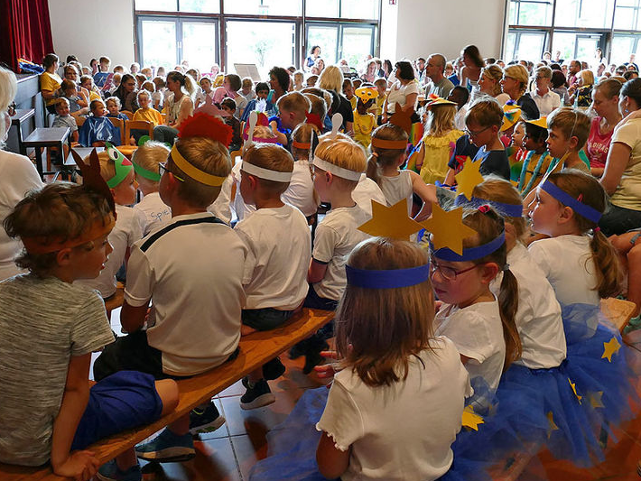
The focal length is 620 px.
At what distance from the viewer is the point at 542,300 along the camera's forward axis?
6.59ft

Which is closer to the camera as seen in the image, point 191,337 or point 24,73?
point 191,337

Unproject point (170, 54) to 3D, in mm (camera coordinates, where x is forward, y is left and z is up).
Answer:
(14359, 3507, 4347)

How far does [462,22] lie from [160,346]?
15.2 metres

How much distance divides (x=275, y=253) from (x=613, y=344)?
4.20 ft

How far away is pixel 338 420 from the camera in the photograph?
140cm

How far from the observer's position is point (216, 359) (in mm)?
2077

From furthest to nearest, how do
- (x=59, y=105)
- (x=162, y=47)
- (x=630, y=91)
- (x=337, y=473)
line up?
(x=162, y=47) → (x=59, y=105) → (x=630, y=91) → (x=337, y=473)

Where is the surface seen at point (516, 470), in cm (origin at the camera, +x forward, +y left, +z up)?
(171, -54, -63)

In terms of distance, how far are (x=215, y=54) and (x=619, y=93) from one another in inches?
479

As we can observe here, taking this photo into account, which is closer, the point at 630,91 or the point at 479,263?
the point at 479,263

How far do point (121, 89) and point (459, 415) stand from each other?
7.81 meters

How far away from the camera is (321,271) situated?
105 inches

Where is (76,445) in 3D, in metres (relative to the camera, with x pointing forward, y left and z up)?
(1.61, 0.62, -0.52)

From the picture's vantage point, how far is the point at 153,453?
2.22m

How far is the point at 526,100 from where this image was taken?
4790 mm

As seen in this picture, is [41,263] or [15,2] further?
[15,2]

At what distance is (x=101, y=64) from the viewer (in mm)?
11644

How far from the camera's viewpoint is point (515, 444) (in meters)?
1.81

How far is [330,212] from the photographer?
2.71 meters

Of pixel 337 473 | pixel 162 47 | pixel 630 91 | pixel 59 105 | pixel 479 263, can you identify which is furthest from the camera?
pixel 162 47

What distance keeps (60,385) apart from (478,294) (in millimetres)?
1151

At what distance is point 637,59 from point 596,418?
61.6 feet
